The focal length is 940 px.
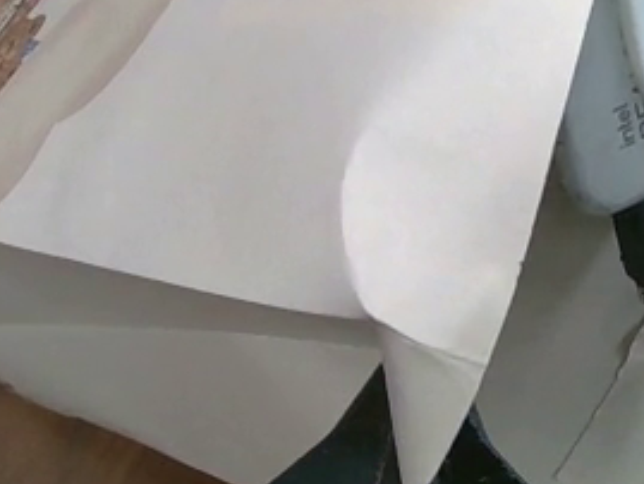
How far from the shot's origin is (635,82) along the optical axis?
0.10 metres

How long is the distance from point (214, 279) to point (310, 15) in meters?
0.03

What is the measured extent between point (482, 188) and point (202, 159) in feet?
0.13

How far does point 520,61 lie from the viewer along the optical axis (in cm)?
9.6

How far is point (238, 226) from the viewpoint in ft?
0.36

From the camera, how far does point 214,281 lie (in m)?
0.11

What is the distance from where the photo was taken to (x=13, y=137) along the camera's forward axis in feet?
0.51

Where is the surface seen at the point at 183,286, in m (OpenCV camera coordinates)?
(-0.016, 0.005, 0.115)

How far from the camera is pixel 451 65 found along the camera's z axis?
98 mm

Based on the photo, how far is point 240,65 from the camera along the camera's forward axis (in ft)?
0.39

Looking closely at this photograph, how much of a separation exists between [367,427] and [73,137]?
64 mm

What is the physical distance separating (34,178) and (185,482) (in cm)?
22.1

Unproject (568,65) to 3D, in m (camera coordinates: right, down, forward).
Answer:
(0.026, -0.018, 0.094)

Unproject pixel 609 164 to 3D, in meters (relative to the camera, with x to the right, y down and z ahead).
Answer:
(0.033, -0.009, 0.105)

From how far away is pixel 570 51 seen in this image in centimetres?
9.4

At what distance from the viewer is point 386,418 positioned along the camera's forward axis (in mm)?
115
